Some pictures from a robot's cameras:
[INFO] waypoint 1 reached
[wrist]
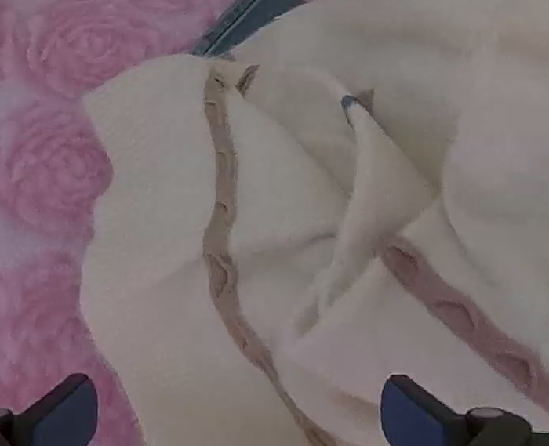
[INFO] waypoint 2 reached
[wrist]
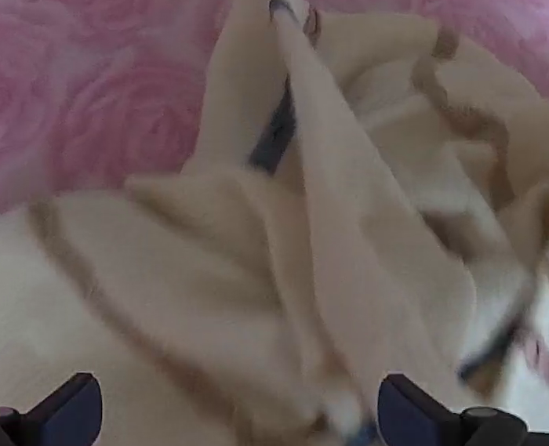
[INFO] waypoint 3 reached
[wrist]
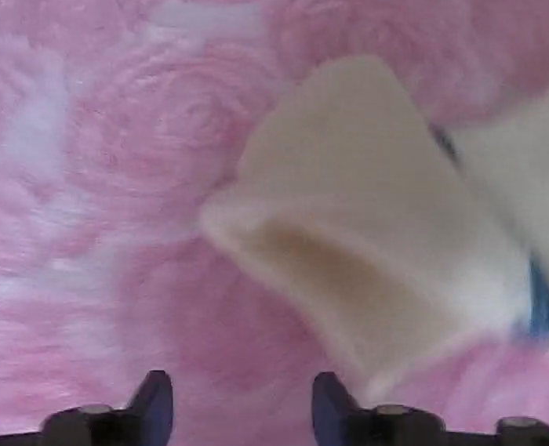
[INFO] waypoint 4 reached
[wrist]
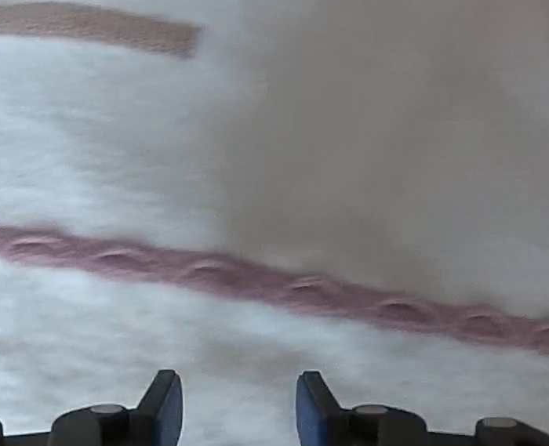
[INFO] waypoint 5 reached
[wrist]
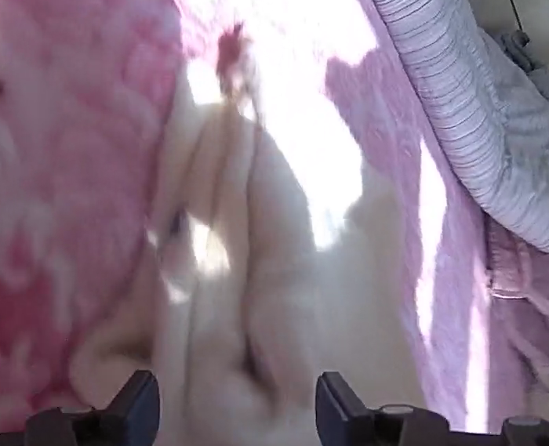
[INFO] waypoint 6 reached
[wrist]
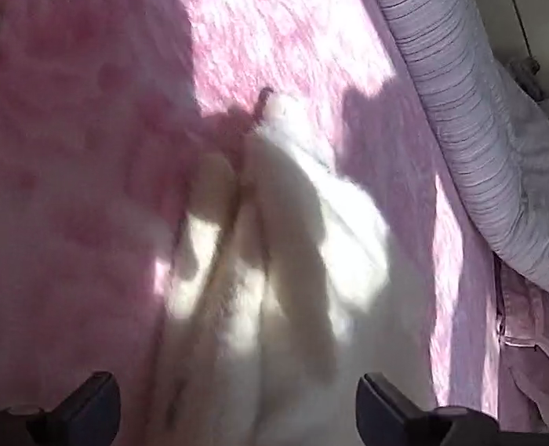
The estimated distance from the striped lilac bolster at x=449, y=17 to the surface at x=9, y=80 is 733 millimetres.
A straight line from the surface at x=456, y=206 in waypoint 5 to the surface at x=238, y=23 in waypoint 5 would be 717 millimetres long.
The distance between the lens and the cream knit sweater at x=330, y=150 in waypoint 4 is 252 millimetres.
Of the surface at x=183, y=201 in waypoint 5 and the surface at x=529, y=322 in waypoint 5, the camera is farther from the surface at x=529, y=322 in waypoint 5.
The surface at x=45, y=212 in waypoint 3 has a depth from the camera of 251 millimetres.
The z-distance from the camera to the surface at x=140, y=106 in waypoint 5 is 282 millimetres.
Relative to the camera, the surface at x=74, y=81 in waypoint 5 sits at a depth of 240 millimetres.
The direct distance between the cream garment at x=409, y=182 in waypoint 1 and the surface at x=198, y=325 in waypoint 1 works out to 142 millimetres.
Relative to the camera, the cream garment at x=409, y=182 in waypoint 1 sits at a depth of 268 millimetres.
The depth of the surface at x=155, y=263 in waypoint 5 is 249 millimetres.
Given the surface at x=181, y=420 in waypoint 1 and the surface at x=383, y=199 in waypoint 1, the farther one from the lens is the surface at x=181, y=420 in waypoint 1.
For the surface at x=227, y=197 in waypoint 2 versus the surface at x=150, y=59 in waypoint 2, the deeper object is the surface at x=150, y=59 in waypoint 2.
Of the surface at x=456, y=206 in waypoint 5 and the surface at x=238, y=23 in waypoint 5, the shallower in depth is the surface at x=238, y=23 in waypoint 5.
